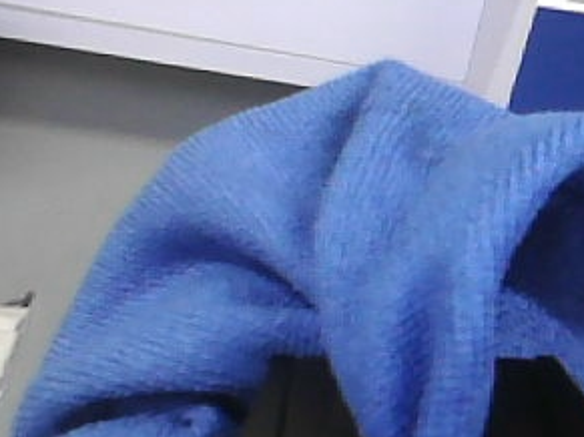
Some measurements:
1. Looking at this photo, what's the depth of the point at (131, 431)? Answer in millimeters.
130 mm
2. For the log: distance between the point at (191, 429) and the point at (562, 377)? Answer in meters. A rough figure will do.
0.05 m
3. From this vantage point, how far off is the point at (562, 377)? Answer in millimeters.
104 mm
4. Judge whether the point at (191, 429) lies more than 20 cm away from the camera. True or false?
false
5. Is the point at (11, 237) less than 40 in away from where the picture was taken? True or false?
false
